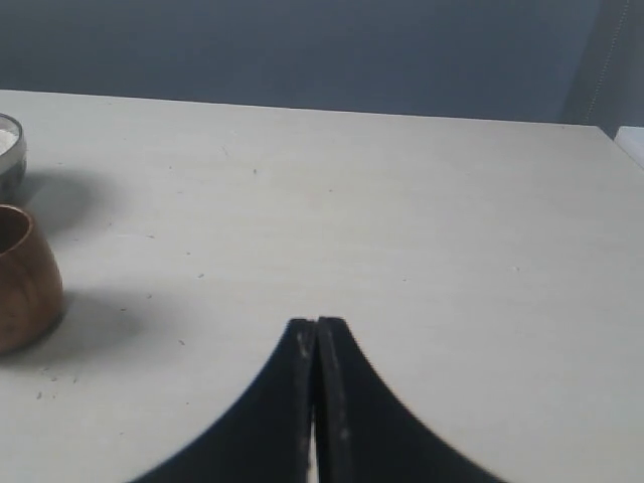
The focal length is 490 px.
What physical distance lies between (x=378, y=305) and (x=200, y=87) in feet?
2.140

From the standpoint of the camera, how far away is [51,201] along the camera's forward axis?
1.531ft

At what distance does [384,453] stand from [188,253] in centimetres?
36.9

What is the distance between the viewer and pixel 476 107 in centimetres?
94.4

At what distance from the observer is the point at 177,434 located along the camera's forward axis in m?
0.283

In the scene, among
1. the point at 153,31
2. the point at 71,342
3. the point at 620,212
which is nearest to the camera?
the point at 71,342

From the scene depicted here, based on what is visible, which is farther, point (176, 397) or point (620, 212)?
point (620, 212)

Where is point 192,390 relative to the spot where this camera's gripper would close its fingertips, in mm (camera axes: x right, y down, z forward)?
(-78, 73, 187)

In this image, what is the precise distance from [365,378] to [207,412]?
0.776 feet

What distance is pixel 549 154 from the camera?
0.601 metres

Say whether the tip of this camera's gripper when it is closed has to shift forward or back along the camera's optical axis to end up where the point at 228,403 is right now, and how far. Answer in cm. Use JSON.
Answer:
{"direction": "forward", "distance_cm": 18.1}

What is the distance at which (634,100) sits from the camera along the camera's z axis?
93.0 cm

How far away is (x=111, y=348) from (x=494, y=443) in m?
0.246

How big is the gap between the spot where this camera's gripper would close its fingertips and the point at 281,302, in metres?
0.255

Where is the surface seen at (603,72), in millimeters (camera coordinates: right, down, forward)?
(509, -267, 903)

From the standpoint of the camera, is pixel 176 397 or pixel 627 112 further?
pixel 627 112

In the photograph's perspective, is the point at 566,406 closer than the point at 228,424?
No

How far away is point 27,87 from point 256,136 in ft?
1.753

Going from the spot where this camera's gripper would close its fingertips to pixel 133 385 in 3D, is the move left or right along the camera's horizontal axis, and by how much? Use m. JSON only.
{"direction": "left", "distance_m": 0.115}

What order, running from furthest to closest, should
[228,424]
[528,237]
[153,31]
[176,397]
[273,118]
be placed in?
1. [153,31]
2. [273,118]
3. [528,237]
4. [176,397]
5. [228,424]

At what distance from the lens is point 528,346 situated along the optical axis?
1.151ft

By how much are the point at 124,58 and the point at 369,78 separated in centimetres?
42.8

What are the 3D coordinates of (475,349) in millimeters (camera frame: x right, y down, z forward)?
(107, 89, 345)

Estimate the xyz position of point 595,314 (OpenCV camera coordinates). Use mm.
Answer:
(209, 71, 382)

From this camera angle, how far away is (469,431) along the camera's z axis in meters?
0.295

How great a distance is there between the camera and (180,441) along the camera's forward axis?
0.280 metres

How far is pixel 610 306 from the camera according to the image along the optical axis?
0.390 meters
